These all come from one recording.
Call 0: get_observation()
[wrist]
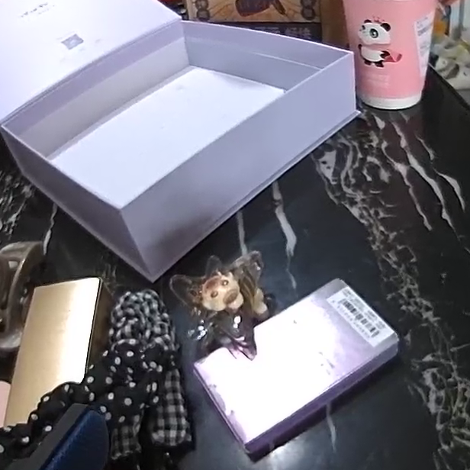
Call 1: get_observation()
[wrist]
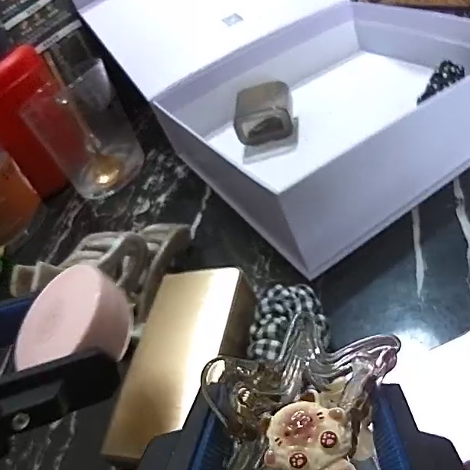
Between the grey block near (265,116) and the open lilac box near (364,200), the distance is thirteen centimetres.
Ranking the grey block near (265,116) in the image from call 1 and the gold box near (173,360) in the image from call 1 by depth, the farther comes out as the grey block.
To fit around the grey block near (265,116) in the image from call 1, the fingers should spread five centimetres.
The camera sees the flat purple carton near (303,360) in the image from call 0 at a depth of twenty-two centimetres.
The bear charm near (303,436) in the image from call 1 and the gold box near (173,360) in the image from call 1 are twelve centimetres apart.
